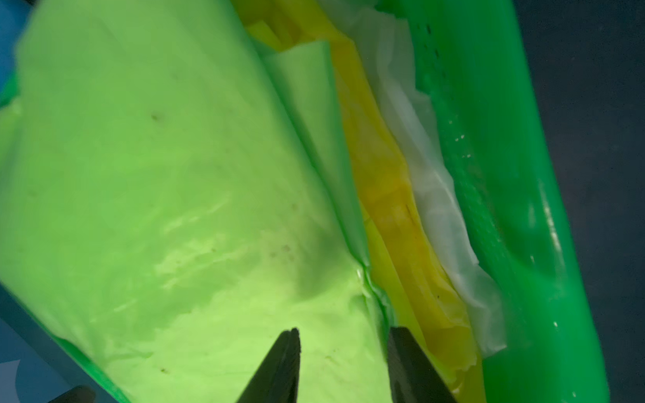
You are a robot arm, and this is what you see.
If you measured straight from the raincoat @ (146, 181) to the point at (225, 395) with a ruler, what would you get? 11.1 cm
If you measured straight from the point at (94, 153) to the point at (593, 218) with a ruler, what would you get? 25.5 cm
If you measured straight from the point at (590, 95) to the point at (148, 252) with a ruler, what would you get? 22.6 cm
